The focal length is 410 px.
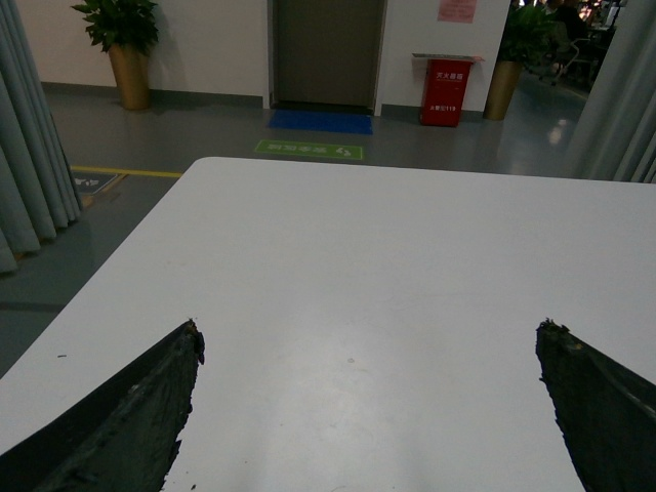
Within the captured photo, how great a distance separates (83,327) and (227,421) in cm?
16.6

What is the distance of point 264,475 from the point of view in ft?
0.778

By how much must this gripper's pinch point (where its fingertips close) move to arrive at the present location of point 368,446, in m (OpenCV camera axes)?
(0.016, 0.101, 0.154)

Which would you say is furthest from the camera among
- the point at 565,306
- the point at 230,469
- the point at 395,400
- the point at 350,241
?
the point at 350,241

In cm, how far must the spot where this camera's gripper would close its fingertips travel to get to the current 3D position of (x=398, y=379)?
22.1

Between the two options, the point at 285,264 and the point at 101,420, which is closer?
the point at 101,420

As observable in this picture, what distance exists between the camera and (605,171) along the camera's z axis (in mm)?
1172

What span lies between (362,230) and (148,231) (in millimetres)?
262

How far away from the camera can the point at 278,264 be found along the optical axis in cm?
44.0

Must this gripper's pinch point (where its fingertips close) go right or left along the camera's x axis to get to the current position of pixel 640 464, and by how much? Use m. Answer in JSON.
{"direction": "right", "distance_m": 0.046}

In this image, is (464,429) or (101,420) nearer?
(101,420)

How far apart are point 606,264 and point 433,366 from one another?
29.6cm

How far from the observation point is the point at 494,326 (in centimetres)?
36.5

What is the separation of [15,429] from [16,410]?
1.6 centimetres

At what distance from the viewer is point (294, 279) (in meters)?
0.418

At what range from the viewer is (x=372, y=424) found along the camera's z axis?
10.64 inches

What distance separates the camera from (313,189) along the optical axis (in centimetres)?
62.6

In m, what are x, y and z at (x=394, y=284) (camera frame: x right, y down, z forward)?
(0.067, 0.033, 0.416)

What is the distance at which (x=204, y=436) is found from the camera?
0.257 m

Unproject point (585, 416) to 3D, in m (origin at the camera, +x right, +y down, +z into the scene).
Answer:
(0.053, 0.034, 0.083)

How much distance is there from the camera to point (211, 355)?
1.049 feet

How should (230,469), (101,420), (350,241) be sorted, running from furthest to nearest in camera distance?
(350,241) > (230,469) > (101,420)

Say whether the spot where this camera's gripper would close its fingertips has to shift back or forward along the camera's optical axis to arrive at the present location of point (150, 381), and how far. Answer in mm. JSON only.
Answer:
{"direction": "back", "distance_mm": 26}

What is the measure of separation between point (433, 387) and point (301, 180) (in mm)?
429

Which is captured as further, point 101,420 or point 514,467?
point 514,467

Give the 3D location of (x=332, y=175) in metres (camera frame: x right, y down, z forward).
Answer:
(0.007, -0.126, 0.677)

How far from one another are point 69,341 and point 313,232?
0.916ft
